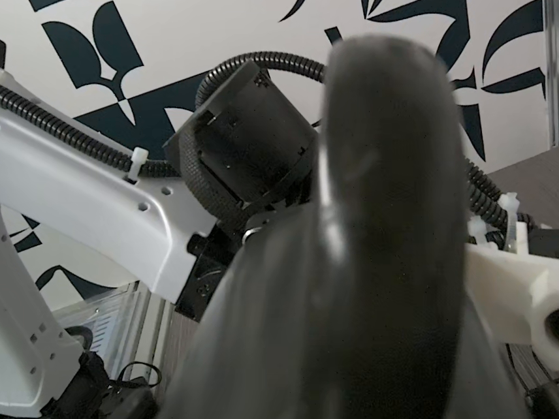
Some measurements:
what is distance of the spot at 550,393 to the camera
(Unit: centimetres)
8.7 cm
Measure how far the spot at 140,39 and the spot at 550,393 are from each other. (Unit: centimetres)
62.5 cm
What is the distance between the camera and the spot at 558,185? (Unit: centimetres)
59.8 cm
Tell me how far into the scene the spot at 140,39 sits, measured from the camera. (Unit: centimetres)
60.8 cm
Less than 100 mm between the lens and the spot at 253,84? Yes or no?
no
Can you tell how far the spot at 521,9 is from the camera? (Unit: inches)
23.5 in
